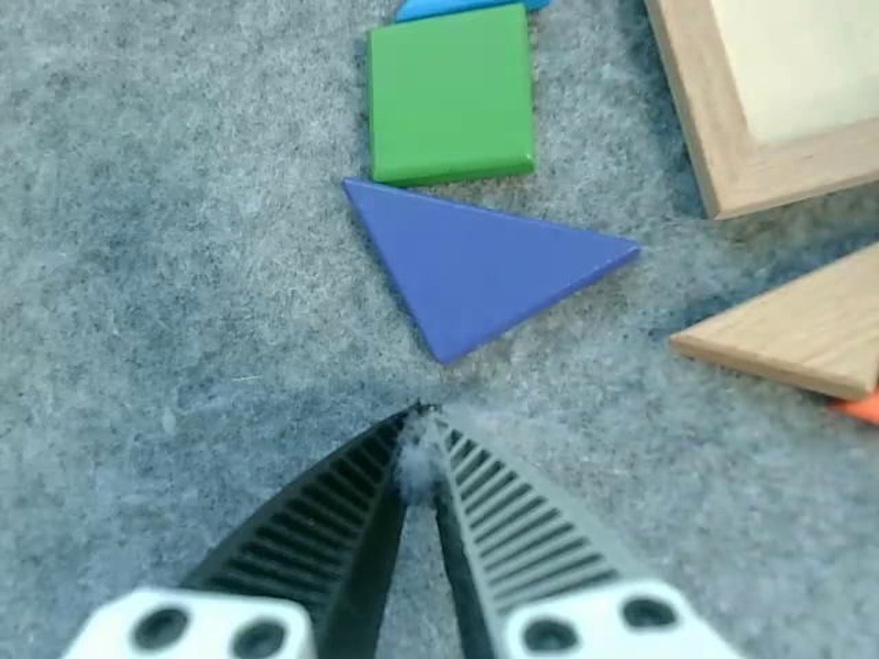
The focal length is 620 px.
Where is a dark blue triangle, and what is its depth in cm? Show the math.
Pixel: (482, 275)
Opposite edges: (459, 357), (492, 211)
Span in the image = √((492 − 459)² + (357 − 211)²) = 150 px
Physical span ≈ 3.1 cm
Distance from the camera = focal length × physical span ÷ span in the image = 620 × 3.1 ÷ 150 = 12.8 cm
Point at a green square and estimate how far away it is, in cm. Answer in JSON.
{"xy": [451, 94], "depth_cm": 13.1}
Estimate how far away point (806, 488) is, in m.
0.119
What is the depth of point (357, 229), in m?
0.141
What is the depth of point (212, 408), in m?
0.144
